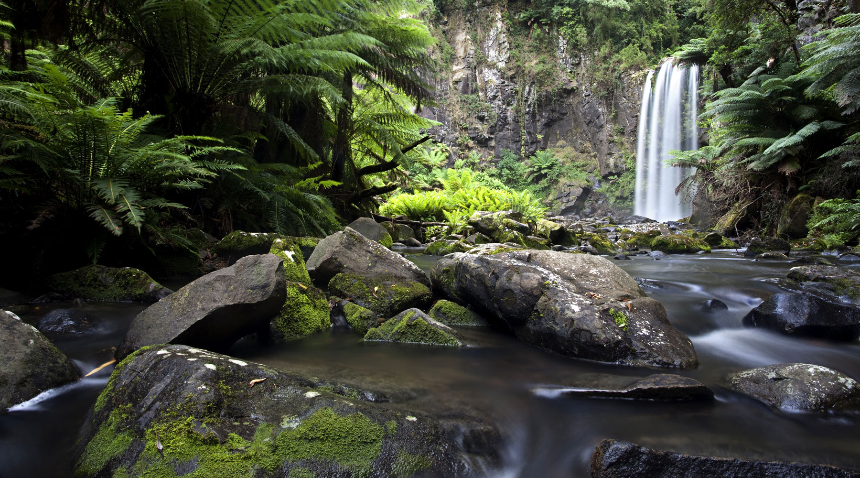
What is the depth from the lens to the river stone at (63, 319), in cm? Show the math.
Opposite edges: (38, 322), (96, 323)
True size across the view ≈ 33.3 cm
Apparent size = sqrt((96 - 38)^2 + (323 - 322)^2) = 58 px
Focal length ≈ 390 px
Distance from the camera = focal length * true size / apparent size = 390 * 33.3 / 58 = 223.9 cm
